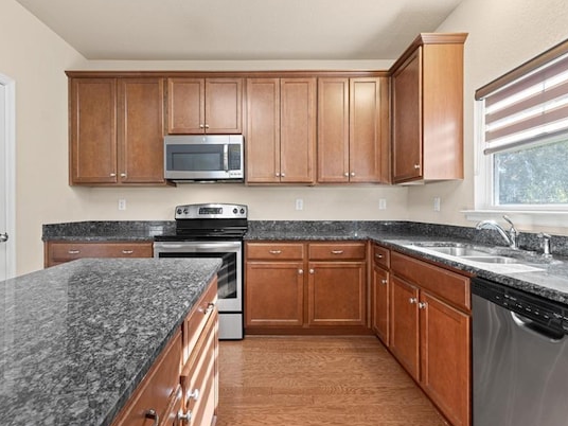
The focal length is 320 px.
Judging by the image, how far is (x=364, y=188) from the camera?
351 cm

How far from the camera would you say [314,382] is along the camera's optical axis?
2206 mm

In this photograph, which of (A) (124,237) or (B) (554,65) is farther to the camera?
(A) (124,237)

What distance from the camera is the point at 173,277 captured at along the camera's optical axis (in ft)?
4.06

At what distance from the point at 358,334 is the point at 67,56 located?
12.6ft

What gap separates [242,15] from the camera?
261 centimetres

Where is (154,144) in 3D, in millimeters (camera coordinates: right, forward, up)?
(-1282, 3112, 674)

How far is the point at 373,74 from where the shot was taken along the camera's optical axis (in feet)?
10.3

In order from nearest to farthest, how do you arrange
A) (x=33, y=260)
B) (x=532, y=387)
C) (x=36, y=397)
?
1. (x=36, y=397)
2. (x=532, y=387)
3. (x=33, y=260)

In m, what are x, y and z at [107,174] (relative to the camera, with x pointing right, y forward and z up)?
(-1.74, 3.09, 0.38)

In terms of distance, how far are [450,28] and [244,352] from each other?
3144mm

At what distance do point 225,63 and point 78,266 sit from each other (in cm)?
271

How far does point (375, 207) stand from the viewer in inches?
139

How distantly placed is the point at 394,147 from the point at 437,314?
1750 millimetres

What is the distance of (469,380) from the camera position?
155 cm

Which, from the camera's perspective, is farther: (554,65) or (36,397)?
(554,65)

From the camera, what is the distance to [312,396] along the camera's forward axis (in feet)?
6.71

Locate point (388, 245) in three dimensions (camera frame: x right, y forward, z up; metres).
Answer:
(0.79, 2.50, -0.24)

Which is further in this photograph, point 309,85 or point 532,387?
point 309,85

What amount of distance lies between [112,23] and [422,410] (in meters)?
3.68

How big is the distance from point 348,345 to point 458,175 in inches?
64.4

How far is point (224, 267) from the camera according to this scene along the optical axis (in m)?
2.86

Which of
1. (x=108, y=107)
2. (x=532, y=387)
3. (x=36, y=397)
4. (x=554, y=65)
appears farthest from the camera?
(x=108, y=107)
